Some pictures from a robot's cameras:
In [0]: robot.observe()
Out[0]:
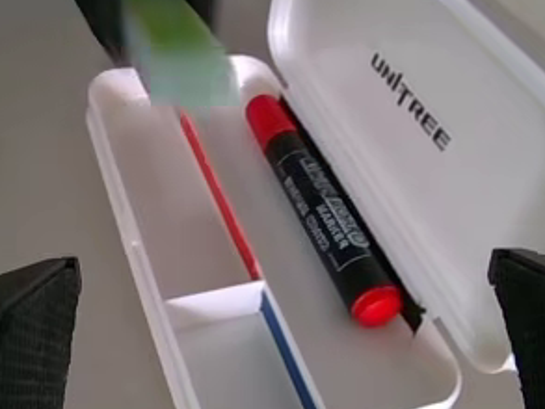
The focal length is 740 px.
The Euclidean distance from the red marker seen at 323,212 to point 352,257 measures 2.4 centimetres.
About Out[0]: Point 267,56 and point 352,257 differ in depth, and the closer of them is point 352,257.
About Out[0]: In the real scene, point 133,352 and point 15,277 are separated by 16.6 centimetres, point to point.
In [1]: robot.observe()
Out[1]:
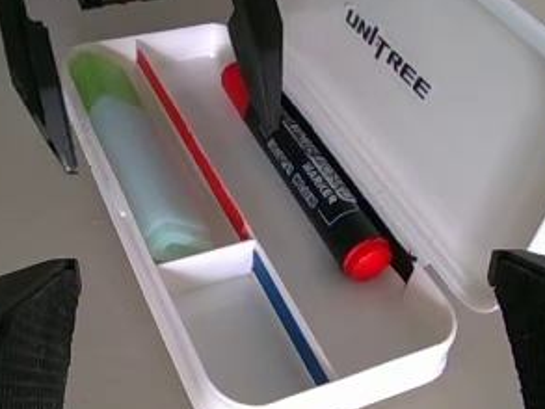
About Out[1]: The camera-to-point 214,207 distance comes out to 28.2 centimetres.
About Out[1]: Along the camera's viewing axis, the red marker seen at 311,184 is 27.7 centimetres out.
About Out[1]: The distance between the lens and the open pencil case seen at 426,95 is 24.6 centimetres.
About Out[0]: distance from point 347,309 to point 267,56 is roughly 15.9 centimetres
